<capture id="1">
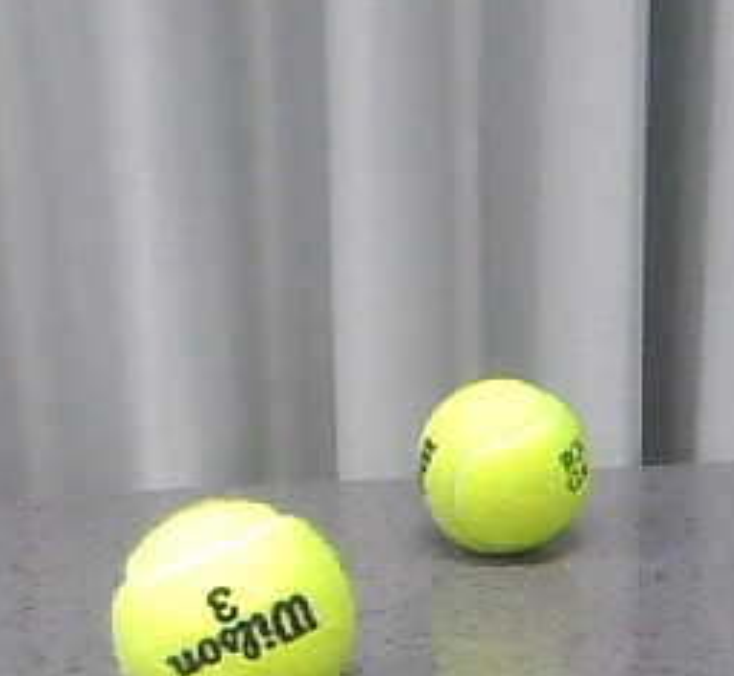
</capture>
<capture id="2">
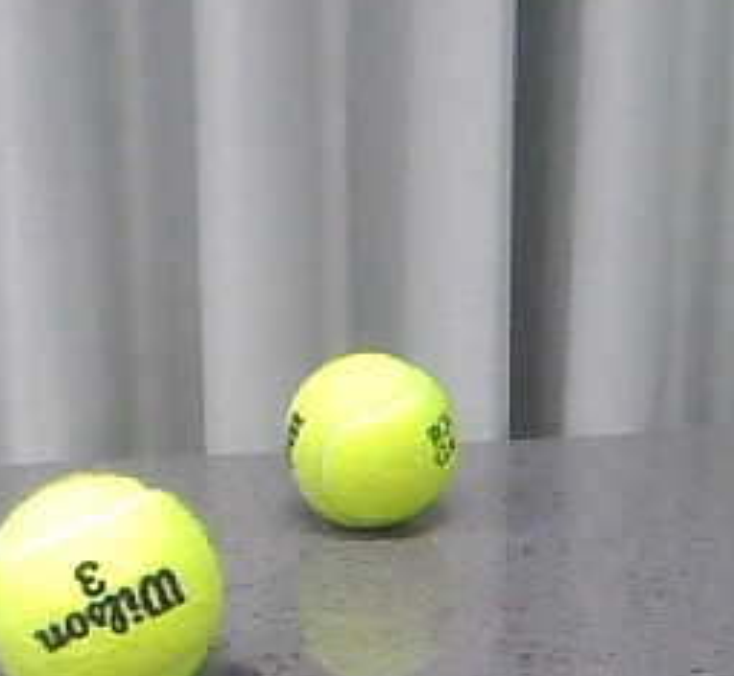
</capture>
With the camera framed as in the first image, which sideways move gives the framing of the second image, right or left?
right
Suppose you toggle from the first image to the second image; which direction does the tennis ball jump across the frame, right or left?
left
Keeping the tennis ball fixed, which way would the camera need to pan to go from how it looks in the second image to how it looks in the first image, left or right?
left
